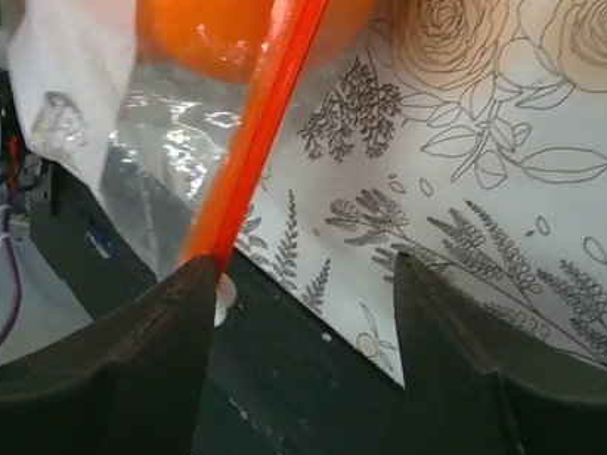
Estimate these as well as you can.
Camera distance of the spot at <16, 142>? A rough figure will do.

40 centimeters

Who's farther from the camera here, the spot at <375, 235> or the spot at <454, 118>?

the spot at <375, 235>

Say which is nearer to the lens: the spot at <597, 341> or the spot at <222, 347>.

the spot at <597, 341>

